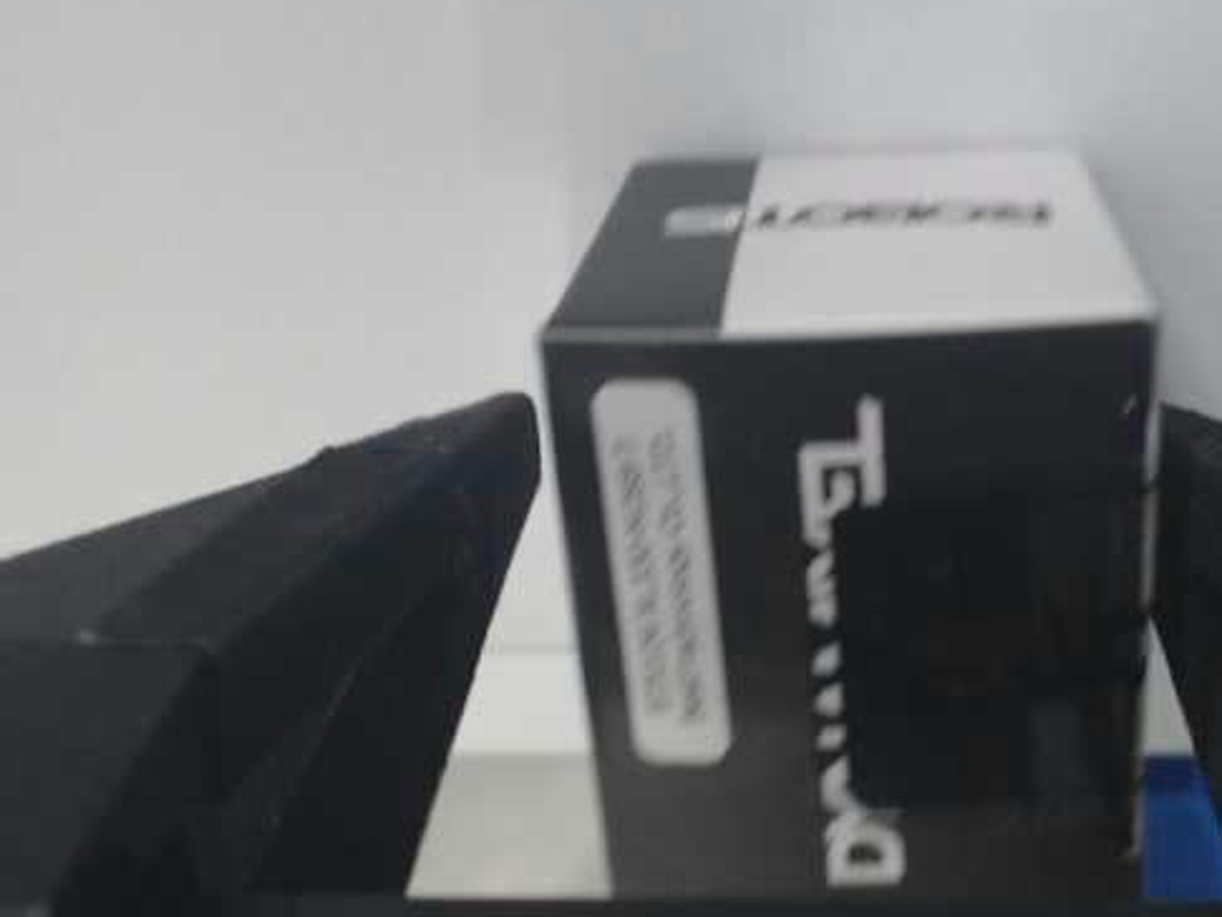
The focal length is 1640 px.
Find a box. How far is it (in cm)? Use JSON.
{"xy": [847, 379], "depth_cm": 12.5}
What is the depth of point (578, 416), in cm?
13.6
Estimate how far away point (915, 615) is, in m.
0.134
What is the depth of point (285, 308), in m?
0.179
